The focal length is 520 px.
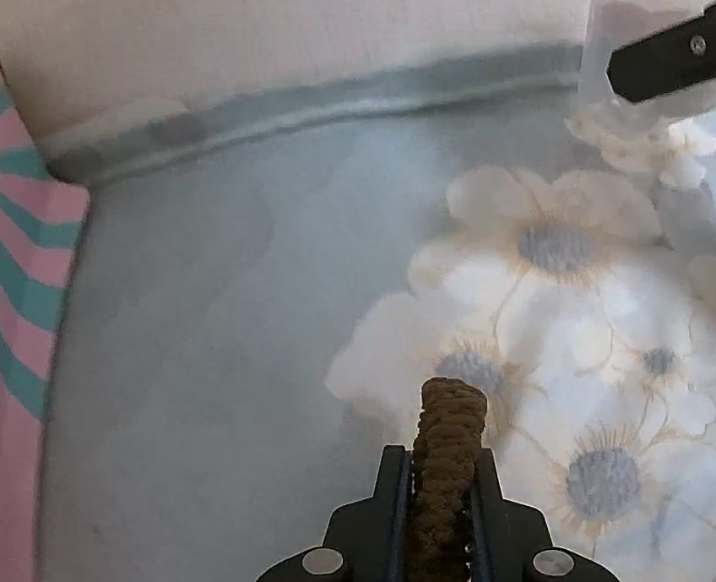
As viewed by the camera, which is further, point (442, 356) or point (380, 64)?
point (380, 64)

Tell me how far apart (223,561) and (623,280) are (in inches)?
7.17

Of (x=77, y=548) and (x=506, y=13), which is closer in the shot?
(x=77, y=548)

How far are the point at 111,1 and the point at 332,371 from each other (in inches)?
7.29

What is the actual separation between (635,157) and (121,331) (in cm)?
26.6

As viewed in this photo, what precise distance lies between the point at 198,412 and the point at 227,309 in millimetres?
43

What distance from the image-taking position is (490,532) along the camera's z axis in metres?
0.082

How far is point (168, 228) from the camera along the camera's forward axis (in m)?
0.229

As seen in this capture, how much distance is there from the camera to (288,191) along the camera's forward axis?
23.8 centimetres

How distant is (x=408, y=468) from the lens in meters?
0.108

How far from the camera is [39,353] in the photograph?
178mm

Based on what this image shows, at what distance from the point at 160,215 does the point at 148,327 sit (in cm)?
6.4

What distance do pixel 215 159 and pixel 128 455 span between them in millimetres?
152

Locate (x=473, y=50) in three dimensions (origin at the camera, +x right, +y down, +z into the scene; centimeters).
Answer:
(5.3, -12.1, 23.5)

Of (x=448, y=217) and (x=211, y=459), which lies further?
(x=448, y=217)

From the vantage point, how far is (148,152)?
0.242m

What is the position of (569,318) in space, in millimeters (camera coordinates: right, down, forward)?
(79, 9, 184)

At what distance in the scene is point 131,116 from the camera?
0.743ft

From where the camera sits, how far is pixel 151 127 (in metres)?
0.233

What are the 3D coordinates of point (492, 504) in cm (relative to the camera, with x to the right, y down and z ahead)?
(2.5, 4.0, 9.0)

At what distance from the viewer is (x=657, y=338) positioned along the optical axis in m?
0.175
